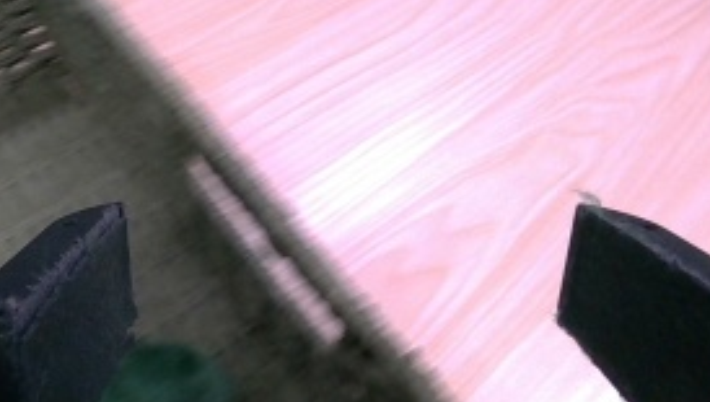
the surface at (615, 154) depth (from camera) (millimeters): 341
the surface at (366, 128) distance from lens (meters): 0.319
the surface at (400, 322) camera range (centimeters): 26.4
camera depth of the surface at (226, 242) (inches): 8.3
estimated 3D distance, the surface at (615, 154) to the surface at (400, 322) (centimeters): 17.2
